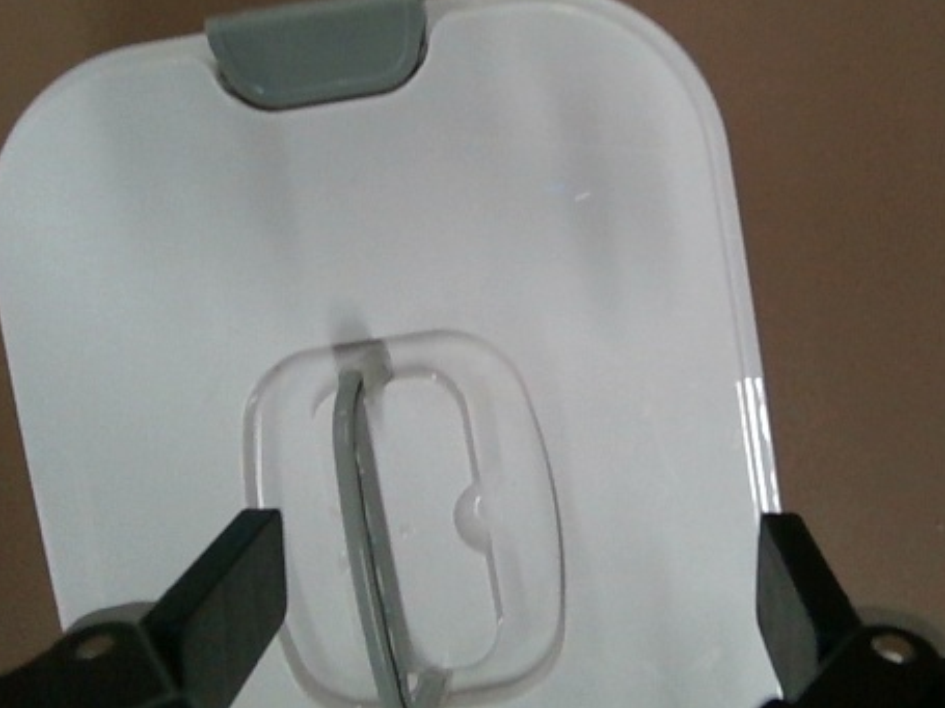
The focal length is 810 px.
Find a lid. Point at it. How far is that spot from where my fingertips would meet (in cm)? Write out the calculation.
Where the fingertips would meet: pixel (520, 556), depth ≈ 16.4 cm
Lid: pixel (424, 310), depth ≈ 24.8 cm
Forward = object depth - fingertip depth = 24.8 - 16.4 = 8.4 cm
Right of the fingertips ≈ -3.5 cm
Down from the fingertips ≈ -4.4 cm
Distance = sqrt(forward^2 + right^2 + down^2) = sqrt(8.4^2 + (-3.5)^2 + (-4.4)^2) = 10.1 cm
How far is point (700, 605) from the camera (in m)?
0.254
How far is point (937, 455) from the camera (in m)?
0.406
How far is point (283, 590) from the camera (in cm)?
15.2
